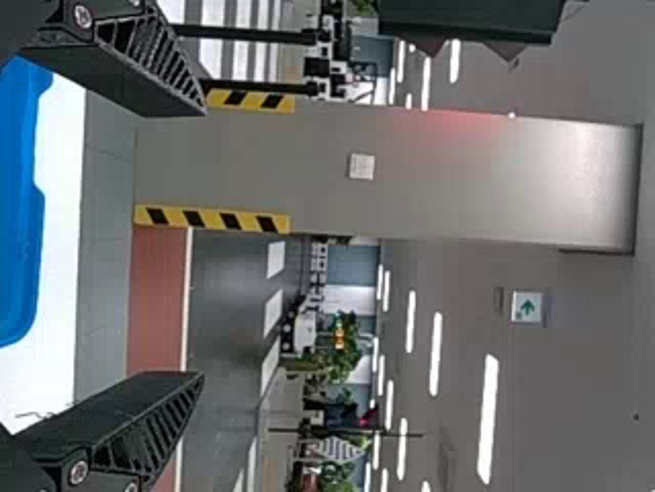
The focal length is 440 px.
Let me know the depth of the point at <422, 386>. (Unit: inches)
274.2in
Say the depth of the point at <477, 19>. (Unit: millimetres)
1657mm
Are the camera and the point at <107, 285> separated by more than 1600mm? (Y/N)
Y
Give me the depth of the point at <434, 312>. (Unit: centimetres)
683.2cm
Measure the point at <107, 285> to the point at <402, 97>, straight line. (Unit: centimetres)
719.3cm
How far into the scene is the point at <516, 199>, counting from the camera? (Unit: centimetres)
228.5cm
